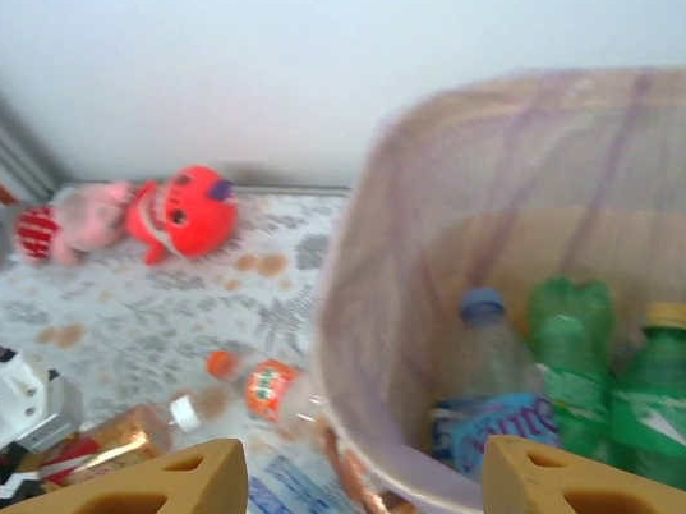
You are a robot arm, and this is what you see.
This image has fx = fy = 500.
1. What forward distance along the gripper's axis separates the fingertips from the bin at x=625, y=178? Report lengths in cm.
Approximately 25.0 cm.
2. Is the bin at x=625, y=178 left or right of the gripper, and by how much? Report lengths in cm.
17.0 cm to the right.
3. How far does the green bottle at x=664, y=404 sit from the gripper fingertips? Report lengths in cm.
Approximately 26.8 cm.
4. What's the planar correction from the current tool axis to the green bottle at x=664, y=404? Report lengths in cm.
17.6 cm to the right / 12.2 cm down.
